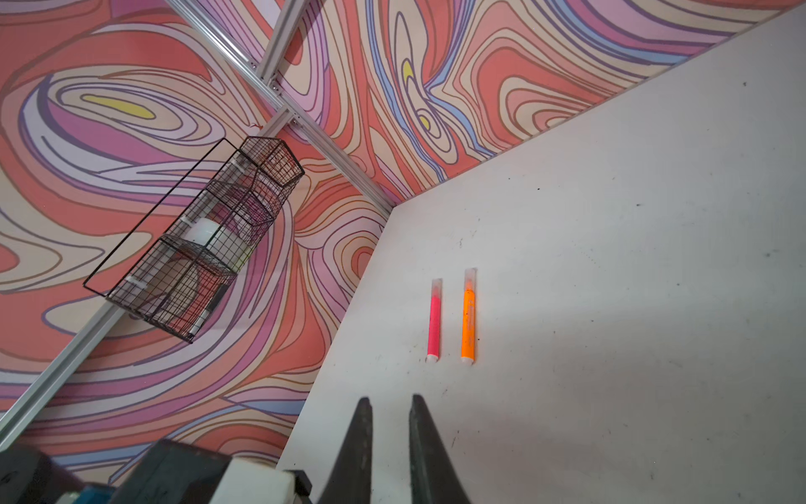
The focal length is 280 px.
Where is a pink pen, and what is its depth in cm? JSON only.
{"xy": [432, 358], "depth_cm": 39.1}
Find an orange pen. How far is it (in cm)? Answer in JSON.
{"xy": [468, 313], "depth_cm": 38.1}
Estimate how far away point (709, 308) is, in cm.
22.1
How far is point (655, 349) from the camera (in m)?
0.23
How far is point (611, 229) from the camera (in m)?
0.32
